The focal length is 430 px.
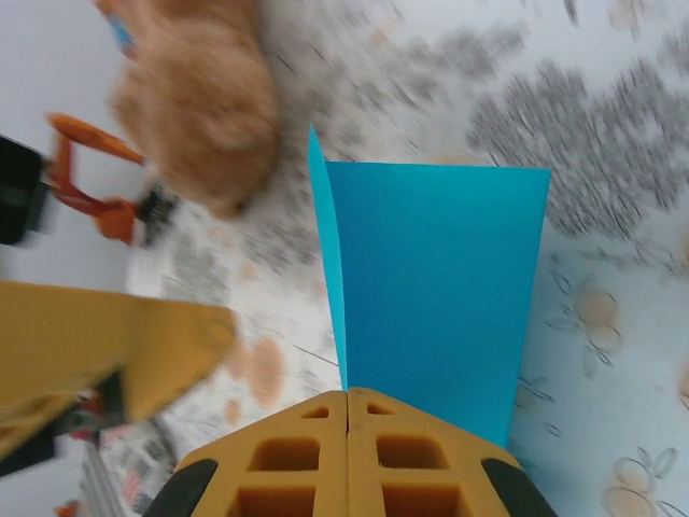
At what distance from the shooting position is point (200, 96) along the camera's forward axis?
0.246m

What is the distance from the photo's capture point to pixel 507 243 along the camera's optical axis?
0.120 meters

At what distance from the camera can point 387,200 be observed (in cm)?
12.1

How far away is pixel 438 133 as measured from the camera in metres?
0.200

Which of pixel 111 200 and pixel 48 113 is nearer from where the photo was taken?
pixel 48 113

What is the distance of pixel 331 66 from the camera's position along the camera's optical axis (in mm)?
271

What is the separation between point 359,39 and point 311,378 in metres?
0.205

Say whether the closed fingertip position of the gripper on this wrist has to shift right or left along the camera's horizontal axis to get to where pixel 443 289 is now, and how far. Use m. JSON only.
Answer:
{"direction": "right", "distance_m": 0.027}

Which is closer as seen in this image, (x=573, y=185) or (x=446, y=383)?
(x=446, y=383)

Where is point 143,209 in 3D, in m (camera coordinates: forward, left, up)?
(0.476, 0.228, 0.054)

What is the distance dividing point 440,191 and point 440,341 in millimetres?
43

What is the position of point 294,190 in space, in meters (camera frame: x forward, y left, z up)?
(0.288, 0.035, 0.046)

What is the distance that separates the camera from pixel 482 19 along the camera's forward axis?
0.188 metres

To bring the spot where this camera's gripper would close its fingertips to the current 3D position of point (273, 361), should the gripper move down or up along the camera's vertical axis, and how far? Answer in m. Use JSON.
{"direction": "down", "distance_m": 0.035}

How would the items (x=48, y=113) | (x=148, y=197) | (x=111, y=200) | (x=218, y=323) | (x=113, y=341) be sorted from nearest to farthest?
(x=113, y=341)
(x=218, y=323)
(x=148, y=197)
(x=48, y=113)
(x=111, y=200)

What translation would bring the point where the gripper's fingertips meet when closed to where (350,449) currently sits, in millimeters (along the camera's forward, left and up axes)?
(-27, 0, 4)

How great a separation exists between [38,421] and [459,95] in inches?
7.78

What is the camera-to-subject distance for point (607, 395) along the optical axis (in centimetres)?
13.6

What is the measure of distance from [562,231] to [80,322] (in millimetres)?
156

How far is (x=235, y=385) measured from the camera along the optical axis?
318 mm

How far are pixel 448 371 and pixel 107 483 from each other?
1.890 ft

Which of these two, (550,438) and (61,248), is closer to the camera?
(550,438)

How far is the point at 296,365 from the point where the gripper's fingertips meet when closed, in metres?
0.176

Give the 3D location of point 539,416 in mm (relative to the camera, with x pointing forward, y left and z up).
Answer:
(151, -70, -57)

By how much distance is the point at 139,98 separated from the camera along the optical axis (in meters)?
0.265

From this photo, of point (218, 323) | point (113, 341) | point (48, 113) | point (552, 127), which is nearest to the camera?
point (113, 341)

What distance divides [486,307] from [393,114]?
136 millimetres
